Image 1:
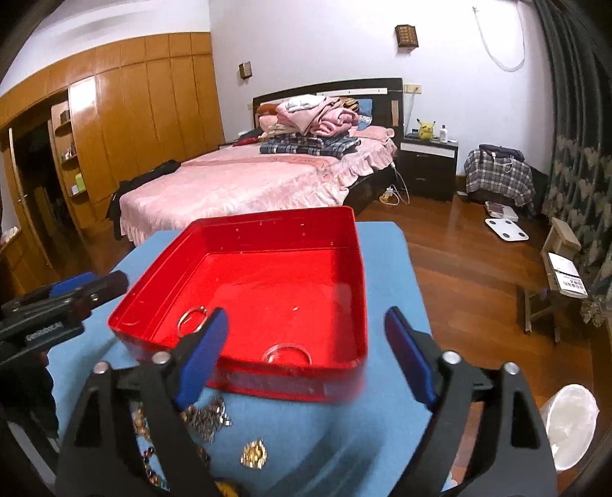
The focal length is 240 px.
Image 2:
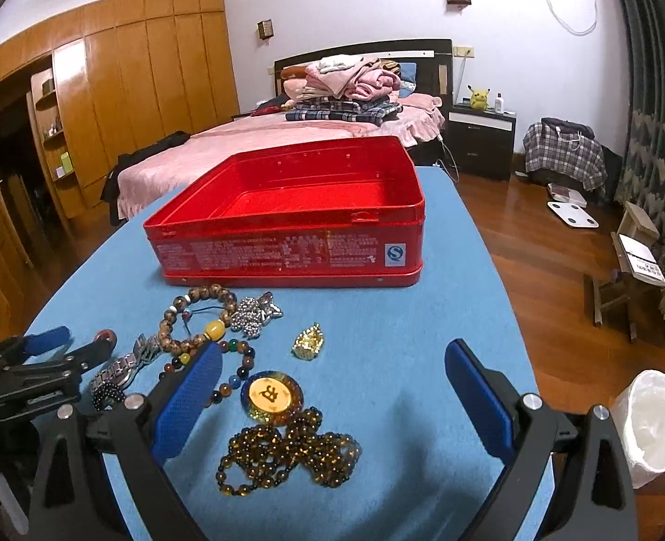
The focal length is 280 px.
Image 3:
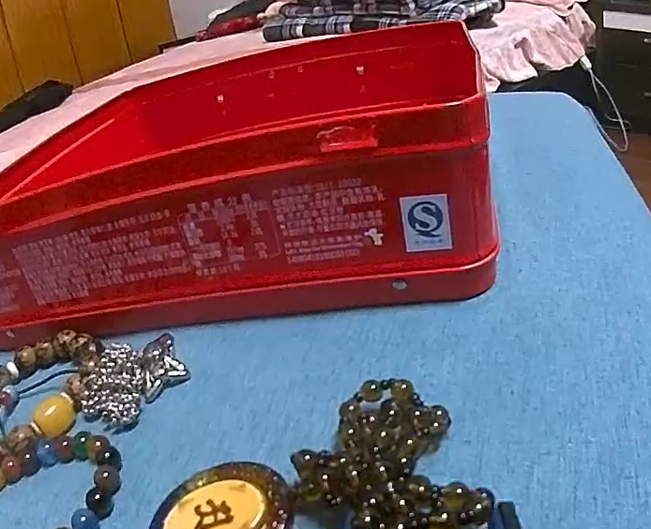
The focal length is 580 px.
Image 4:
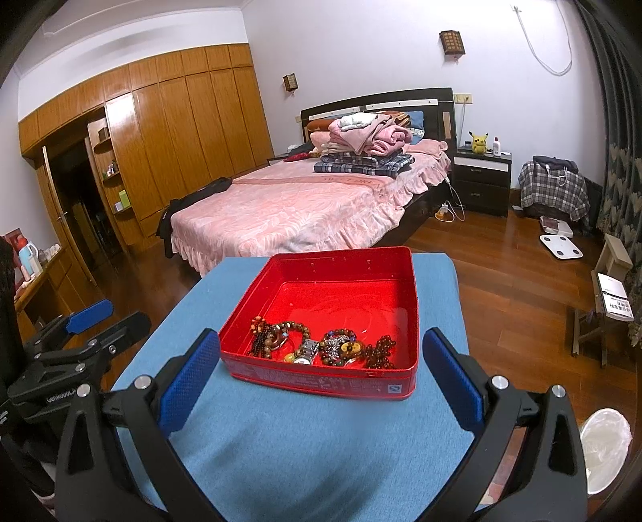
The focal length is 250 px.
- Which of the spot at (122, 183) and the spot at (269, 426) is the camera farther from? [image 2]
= spot at (122, 183)
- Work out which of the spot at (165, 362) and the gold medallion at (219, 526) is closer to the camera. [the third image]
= gold medallion at (219, 526)
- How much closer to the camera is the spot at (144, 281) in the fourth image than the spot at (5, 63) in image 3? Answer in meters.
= 0.90
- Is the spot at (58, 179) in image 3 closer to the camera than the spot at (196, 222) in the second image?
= no
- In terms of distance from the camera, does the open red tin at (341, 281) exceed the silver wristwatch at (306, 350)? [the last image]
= yes
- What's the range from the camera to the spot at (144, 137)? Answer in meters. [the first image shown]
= 2.31
